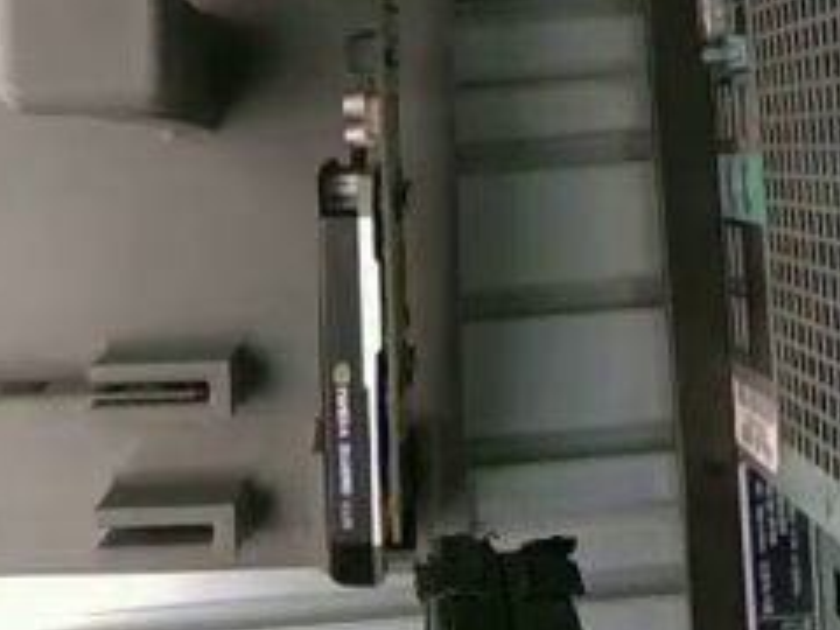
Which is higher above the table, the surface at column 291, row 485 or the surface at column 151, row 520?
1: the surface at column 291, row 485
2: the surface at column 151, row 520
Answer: 2
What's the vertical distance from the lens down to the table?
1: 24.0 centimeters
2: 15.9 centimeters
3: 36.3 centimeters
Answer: 3
